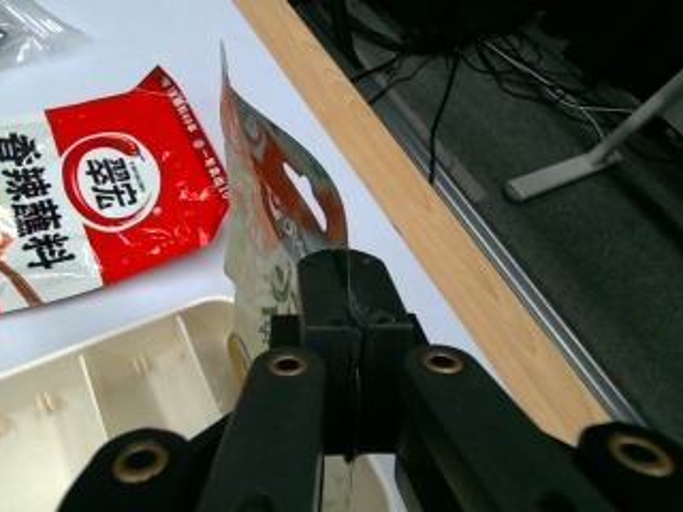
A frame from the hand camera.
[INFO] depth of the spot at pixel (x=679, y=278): 1.5 metres
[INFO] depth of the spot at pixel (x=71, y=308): 0.3 metres
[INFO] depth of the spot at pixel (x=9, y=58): 0.3 metres
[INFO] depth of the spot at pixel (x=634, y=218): 1.6 metres
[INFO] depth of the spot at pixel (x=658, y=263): 1.5 metres
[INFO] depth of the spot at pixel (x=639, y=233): 1.5 metres
